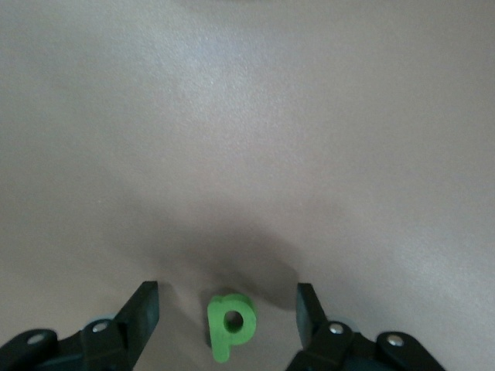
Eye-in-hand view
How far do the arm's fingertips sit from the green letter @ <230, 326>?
16 mm.
